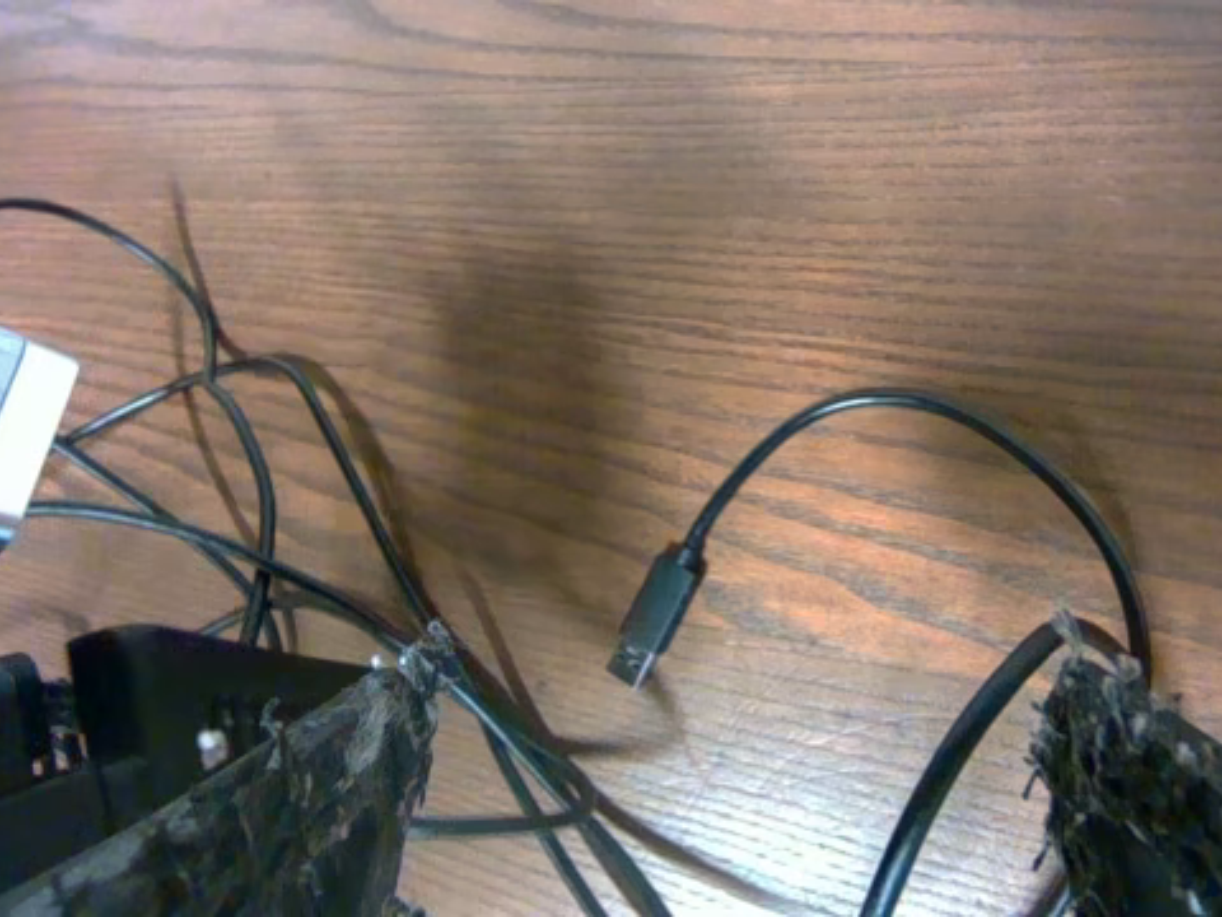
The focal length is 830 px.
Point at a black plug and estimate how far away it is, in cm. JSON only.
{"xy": [653, 622], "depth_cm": 24.6}
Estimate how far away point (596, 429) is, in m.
0.28
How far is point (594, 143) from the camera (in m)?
0.30
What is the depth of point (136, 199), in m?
0.39
